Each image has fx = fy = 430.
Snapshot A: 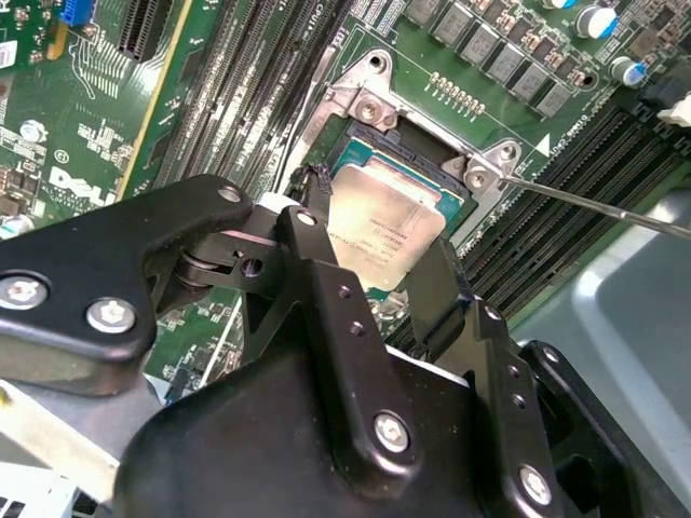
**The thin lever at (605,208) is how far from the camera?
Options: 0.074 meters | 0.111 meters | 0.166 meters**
0.111 meters

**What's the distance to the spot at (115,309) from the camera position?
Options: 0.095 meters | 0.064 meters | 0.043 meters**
0.064 meters

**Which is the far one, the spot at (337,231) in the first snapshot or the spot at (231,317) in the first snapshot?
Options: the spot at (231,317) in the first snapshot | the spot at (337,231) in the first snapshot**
the spot at (231,317) in the first snapshot

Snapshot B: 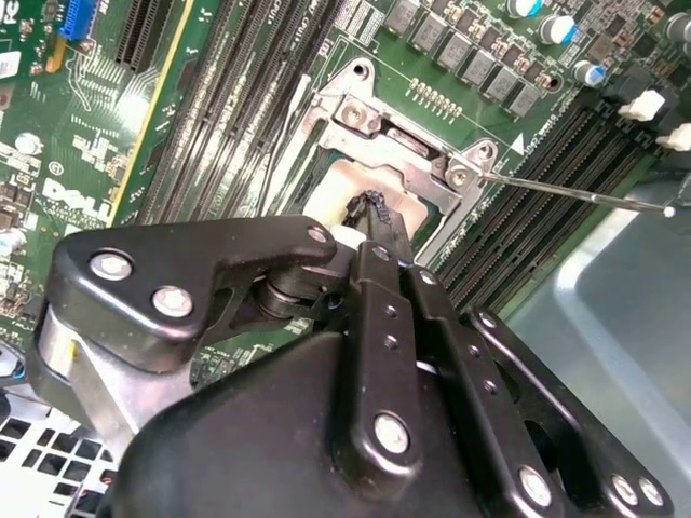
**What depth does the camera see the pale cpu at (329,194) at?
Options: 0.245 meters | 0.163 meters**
0.163 meters

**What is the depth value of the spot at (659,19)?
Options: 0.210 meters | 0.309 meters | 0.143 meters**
0.143 meters

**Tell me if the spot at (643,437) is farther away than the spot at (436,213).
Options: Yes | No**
No

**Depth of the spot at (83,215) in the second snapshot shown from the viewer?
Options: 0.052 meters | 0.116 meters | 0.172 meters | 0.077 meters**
0.172 meters

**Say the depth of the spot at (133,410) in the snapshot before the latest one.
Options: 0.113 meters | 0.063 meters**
0.063 meters

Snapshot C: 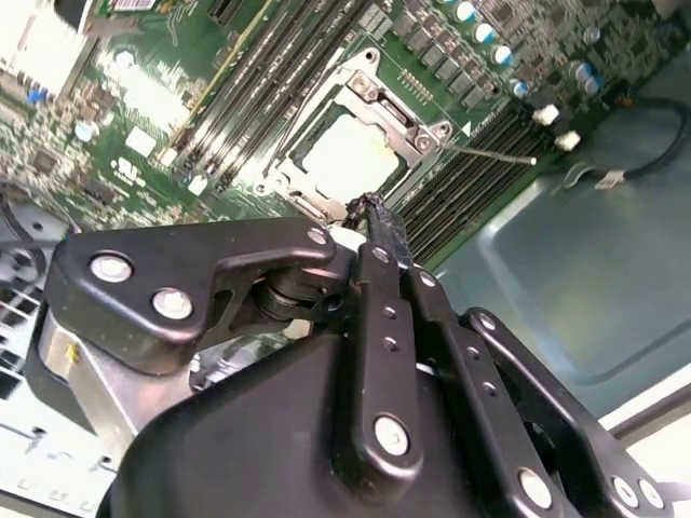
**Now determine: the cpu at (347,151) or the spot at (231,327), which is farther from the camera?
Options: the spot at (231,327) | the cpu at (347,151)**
the cpu at (347,151)

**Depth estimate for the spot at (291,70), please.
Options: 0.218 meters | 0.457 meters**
0.218 meters

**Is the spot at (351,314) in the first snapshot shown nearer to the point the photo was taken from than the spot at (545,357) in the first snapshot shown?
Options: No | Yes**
Yes

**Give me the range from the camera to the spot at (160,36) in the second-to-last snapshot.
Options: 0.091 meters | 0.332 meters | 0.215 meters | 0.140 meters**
0.140 meters

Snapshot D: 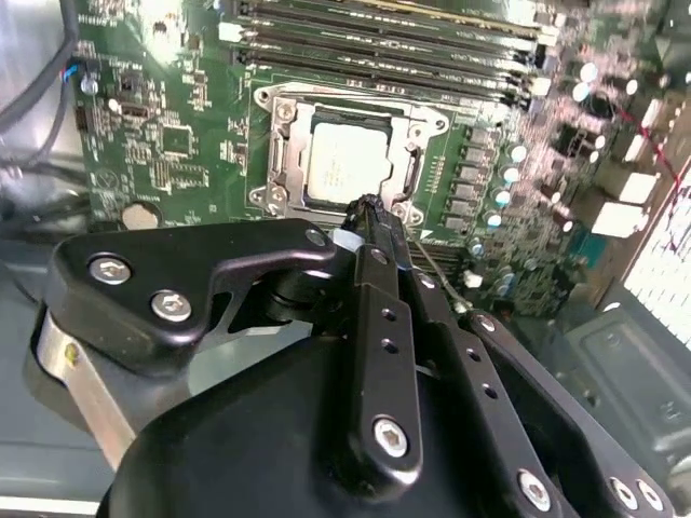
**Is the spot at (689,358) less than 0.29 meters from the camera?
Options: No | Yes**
Yes

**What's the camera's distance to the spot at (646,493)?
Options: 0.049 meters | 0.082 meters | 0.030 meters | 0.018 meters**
0.082 meters

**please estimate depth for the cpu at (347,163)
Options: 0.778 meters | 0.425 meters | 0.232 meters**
0.232 meters

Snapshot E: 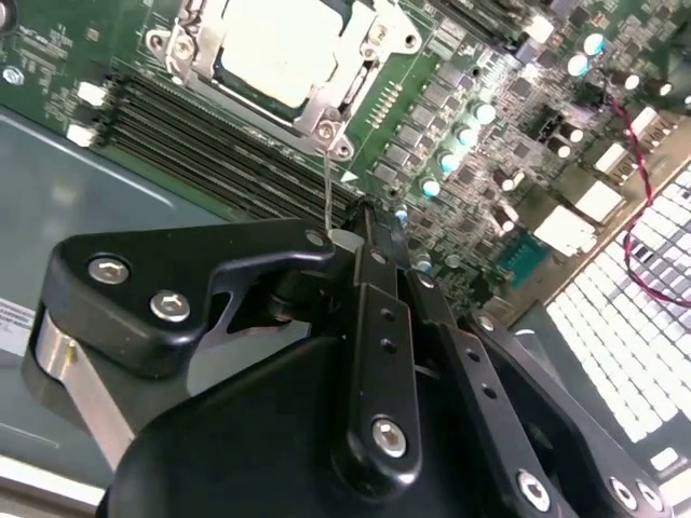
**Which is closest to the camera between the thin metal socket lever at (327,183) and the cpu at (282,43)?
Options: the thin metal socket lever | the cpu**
the cpu

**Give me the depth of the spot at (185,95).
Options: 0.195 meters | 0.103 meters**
0.195 meters

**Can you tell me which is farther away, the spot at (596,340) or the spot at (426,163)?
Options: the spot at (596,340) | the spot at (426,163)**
the spot at (426,163)

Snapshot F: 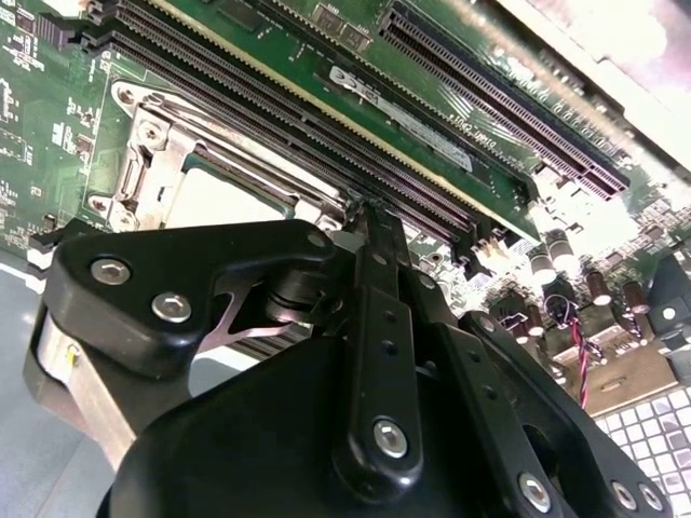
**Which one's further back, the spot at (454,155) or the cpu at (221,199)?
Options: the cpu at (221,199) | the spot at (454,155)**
the cpu at (221,199)

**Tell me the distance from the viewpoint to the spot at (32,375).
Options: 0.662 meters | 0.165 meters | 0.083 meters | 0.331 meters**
0.083 meters

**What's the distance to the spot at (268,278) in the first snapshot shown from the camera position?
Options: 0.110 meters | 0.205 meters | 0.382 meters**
0.110 meters

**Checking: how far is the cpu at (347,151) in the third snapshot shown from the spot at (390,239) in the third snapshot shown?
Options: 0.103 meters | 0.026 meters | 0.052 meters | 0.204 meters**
0.103 meters

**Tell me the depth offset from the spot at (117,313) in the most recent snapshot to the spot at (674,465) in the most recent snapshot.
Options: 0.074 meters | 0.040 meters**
0.074 meters

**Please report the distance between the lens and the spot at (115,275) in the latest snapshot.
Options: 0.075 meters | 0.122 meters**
0.075 meters

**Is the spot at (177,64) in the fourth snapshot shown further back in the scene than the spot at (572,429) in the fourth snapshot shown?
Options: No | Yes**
Yes

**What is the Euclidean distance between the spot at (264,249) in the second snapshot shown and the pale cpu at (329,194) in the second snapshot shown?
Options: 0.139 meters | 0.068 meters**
0.068 meters

